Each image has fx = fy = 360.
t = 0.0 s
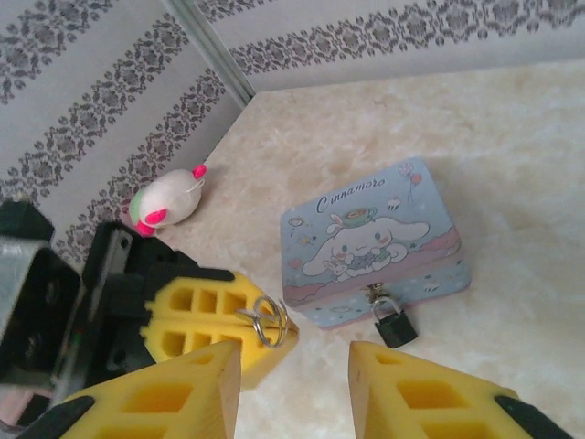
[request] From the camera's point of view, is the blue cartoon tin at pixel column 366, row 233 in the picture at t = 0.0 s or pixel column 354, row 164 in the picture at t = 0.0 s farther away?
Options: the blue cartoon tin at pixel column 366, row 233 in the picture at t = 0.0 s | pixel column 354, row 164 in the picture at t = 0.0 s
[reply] pixel column 354, row 164 in the picture at t = 0.0 s
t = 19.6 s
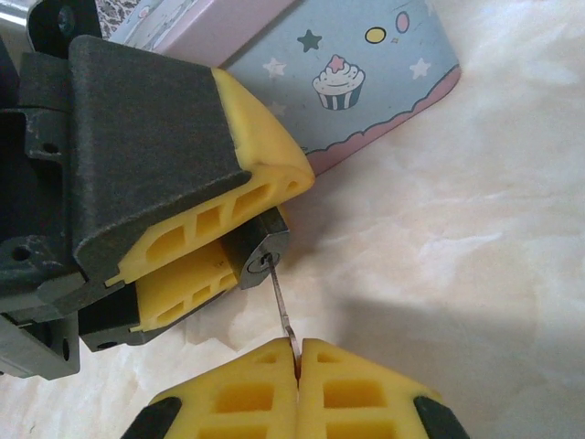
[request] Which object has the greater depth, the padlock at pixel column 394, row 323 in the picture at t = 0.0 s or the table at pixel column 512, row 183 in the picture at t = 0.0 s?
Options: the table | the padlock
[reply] the table
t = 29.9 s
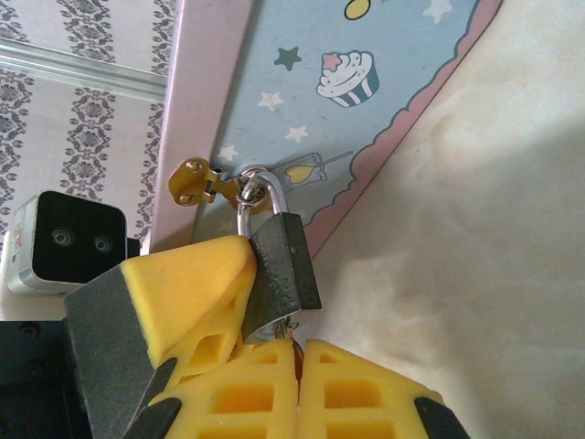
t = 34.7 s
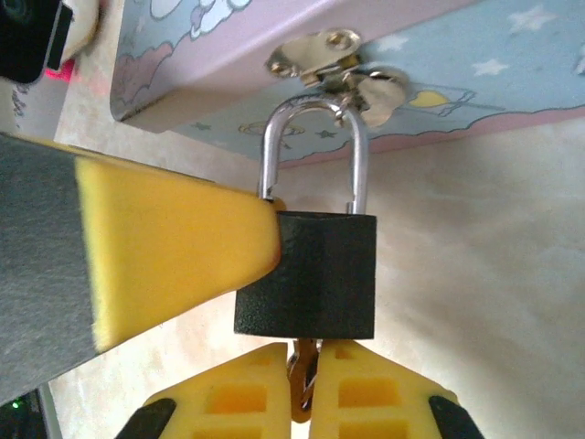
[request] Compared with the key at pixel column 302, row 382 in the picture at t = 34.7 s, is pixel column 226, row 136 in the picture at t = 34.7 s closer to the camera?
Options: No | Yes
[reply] No
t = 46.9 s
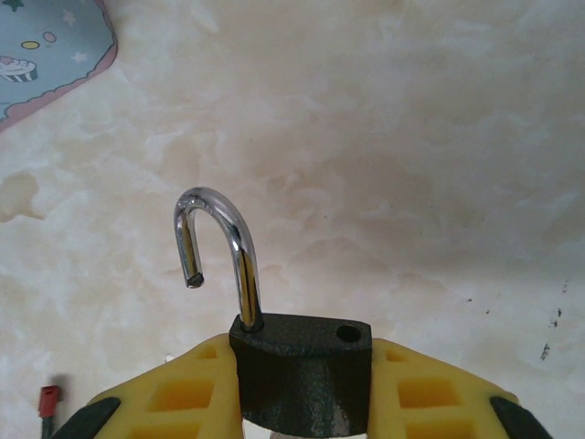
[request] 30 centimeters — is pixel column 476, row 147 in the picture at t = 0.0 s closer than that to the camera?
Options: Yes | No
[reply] No
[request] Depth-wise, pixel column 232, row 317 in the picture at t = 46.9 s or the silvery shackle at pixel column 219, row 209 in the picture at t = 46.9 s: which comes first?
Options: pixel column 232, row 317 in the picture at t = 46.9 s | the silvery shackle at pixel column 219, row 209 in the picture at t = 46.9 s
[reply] the silvery shackle at pixel column 219, row 209 in the picture at t = 46.9 s
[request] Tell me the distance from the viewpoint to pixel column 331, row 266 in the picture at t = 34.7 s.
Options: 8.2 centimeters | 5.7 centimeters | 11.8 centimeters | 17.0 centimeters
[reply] 8.2 centimeters
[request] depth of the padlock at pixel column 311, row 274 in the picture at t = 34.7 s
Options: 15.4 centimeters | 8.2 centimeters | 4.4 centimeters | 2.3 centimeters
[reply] 8.2 centimeters
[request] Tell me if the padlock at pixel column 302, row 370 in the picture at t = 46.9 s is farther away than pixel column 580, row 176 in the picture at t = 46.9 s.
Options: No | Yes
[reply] No
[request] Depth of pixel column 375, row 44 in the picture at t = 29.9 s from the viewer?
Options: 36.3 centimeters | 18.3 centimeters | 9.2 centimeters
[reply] 9.2 centimeters
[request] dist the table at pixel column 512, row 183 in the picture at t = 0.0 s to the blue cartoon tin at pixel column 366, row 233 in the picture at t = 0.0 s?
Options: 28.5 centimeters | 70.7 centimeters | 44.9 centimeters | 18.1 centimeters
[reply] 18.1 centimeters
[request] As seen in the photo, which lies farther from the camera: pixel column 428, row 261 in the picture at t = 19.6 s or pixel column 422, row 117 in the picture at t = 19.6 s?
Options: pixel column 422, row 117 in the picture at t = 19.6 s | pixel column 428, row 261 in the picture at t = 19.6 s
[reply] pixel column 422, row 117 in the picture at t = 19.6 s
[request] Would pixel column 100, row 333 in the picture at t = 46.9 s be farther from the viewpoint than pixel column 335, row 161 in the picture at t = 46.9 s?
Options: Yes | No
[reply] Yes
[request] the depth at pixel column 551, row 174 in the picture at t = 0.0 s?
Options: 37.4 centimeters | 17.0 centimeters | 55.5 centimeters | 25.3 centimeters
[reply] 37.4 centimeters
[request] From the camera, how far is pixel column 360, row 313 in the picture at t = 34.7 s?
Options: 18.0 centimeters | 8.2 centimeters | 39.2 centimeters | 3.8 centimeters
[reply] 8.2 centimeters
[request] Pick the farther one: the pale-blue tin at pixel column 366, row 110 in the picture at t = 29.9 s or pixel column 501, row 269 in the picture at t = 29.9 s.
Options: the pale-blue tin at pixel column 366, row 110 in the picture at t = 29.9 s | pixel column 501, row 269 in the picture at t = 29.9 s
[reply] the pale-blue tin at pixel column 366, row 110 in the picture at t = 29.9 s
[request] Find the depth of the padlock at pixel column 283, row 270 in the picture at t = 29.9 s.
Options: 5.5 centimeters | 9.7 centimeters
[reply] 9.7 centimeters
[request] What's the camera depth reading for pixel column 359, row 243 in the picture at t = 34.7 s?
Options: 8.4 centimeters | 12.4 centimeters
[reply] 8.4 centimeters
